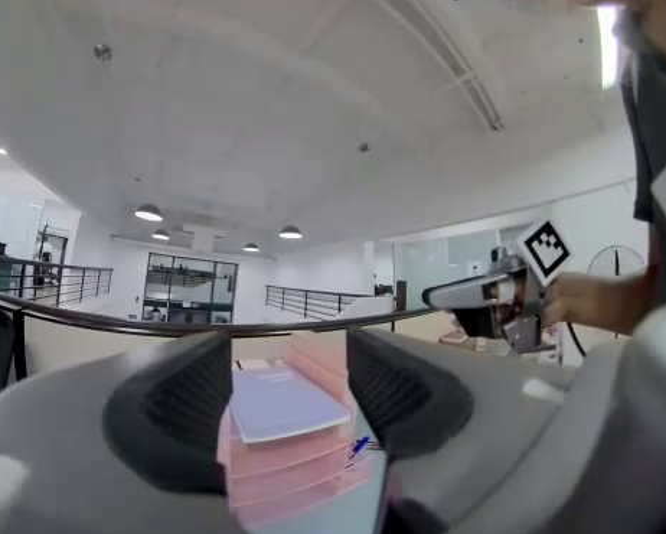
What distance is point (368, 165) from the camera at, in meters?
4.092 m.
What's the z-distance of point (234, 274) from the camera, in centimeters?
Around 691.8 cm.
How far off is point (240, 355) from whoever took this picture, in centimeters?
It's about 79.1 cm away.
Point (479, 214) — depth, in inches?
119.9 in.
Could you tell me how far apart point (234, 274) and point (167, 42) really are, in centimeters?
Estimated: 661.7 cm.
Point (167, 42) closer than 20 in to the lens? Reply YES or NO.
NO.
